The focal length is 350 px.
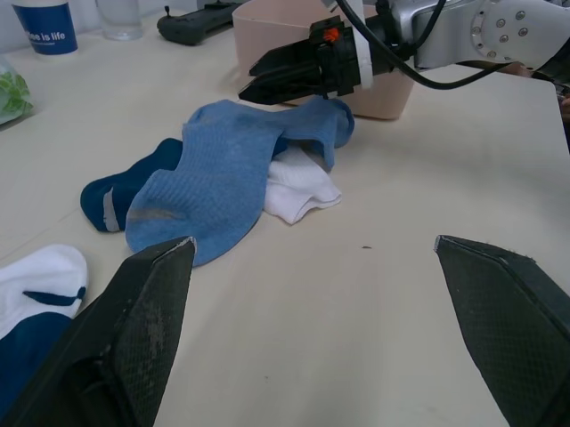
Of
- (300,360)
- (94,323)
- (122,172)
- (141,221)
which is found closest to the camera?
(94,323)

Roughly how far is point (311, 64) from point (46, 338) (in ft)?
0.861

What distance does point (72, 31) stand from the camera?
53.4cm

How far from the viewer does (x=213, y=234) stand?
0.878 feet

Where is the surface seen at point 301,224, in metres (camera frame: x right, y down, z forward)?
(0.012, 0.010, 0.292)

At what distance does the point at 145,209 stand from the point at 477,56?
0.284 metres

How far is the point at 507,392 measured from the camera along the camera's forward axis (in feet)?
0.232

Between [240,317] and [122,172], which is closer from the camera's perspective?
[240,317]

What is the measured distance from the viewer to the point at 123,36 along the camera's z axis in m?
0.627

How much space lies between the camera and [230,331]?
21.4cm

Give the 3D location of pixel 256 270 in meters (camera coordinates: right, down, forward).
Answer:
(-0.021, 0.041, 0.250)

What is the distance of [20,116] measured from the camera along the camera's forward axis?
15.84 inches

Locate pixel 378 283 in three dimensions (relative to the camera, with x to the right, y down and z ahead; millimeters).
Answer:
(63, 50, 248)

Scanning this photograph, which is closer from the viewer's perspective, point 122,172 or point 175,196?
point 175,196

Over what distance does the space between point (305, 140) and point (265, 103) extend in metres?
0.069

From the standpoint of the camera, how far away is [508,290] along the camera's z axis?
2.74 inches

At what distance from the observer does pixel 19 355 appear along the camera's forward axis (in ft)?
0.599

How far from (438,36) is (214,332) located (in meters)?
0.277

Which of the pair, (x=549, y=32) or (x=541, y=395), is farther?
(x=549, y=32)

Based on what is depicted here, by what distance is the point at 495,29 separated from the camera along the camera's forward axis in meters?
0.265

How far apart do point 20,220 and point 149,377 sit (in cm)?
27.7

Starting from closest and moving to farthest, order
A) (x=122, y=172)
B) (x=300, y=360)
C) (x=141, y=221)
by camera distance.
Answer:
1. (x=300, y=360)
2. (x=141, y=221)
3. (x=122, y=172)

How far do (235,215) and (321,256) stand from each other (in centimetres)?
7.4
